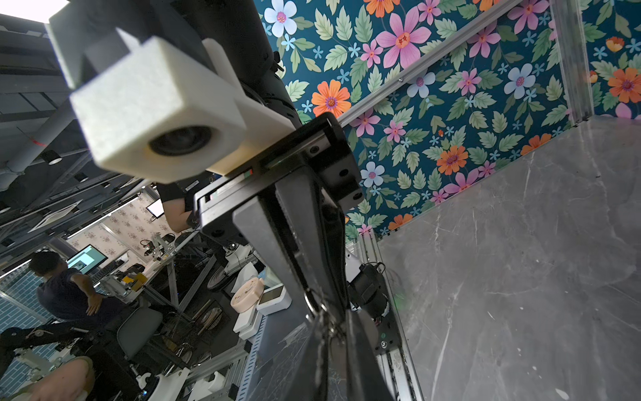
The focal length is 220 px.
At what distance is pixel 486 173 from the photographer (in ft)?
2.550

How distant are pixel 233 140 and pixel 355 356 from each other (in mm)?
76

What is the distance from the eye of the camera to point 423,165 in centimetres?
76.4

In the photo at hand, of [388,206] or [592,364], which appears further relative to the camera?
[388,206]

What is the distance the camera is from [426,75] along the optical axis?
66.0 centimetres

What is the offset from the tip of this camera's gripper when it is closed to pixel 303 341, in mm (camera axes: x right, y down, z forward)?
(-91, 338, 536)

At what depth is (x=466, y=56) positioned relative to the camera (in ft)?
2.109

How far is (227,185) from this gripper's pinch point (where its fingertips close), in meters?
0.092

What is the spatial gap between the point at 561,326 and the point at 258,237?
1.647 ft

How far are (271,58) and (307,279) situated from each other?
151mm

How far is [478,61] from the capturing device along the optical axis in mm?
648

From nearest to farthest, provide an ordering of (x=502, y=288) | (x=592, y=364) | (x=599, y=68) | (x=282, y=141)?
(x=282, y=141) → (x=592, y=364) → (x=502, y=288) → (x=599, y=68)

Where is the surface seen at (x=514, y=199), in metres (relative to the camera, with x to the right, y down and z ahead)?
(0.463, 0.015, 0.587)

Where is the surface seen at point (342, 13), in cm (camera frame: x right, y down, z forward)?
(1.5, -44.3, 58.9)

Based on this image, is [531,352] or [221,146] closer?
[221,146]

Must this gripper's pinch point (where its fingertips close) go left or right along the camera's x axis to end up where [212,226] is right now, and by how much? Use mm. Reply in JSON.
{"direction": "left", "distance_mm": 69}

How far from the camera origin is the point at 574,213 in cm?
47.6

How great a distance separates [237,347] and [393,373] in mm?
556

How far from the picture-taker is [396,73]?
653 millimetres

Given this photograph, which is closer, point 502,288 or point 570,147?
point 502,288

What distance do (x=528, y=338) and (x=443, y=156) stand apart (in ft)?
1.686

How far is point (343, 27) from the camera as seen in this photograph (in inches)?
23.70

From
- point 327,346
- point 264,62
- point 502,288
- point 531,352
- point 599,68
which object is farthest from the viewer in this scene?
point 599,68

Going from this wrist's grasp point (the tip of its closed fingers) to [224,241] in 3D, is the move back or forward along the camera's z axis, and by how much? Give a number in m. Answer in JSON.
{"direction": "forward", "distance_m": 0.046}

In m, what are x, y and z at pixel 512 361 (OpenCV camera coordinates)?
(0.283, 0.254, 0.361)

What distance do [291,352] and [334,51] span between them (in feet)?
2.594

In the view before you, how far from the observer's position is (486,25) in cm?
59.6
